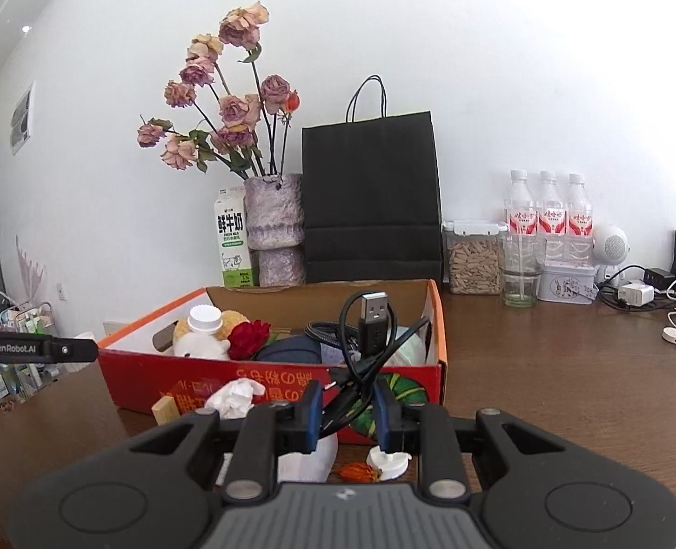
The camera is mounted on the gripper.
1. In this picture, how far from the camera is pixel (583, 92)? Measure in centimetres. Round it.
51
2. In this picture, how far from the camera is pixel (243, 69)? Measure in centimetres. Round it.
74
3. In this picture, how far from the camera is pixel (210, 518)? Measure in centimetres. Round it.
4
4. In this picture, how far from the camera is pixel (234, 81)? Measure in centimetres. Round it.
75
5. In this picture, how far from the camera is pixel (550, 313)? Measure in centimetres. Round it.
46
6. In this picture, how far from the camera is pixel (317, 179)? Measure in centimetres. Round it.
64
